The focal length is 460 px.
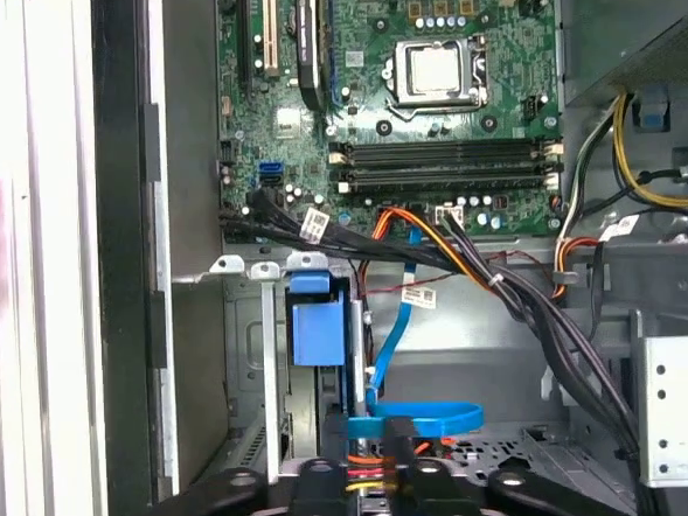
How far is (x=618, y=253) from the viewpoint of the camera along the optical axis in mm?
260

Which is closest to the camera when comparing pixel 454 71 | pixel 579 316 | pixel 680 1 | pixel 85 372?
pixel 680 1

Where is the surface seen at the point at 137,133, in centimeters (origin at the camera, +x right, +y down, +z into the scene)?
(-8.2, -5.0, 18.2)

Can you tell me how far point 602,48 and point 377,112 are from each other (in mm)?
147

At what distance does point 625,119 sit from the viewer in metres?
0.34

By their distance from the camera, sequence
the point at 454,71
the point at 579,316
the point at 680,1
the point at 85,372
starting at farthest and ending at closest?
1. the point at 85,372
2. the point at 454,71
3. the point at 579,316
4. the point at 680,1

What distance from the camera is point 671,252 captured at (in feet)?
0.70

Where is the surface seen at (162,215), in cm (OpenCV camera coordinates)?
(-7.4, -1.7, 18.8)

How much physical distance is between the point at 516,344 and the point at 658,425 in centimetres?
16.4

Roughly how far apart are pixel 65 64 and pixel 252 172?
18.4cm

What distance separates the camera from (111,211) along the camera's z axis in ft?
0.60

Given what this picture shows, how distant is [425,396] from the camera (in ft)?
1.16

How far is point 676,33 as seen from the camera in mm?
232

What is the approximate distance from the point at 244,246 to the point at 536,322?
0.21m

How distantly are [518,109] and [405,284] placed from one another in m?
0.16

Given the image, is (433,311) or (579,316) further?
(433,311)

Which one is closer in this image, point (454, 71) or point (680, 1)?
point (680, 1)

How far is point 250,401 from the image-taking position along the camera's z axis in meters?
0.35

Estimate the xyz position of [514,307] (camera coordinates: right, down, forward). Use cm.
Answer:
(10.1, 2.9, 27.4)

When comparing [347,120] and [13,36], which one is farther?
[13,36]

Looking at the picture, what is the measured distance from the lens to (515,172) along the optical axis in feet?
1.07

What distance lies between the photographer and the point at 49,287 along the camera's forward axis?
365 millimetres

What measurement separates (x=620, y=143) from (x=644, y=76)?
41mm
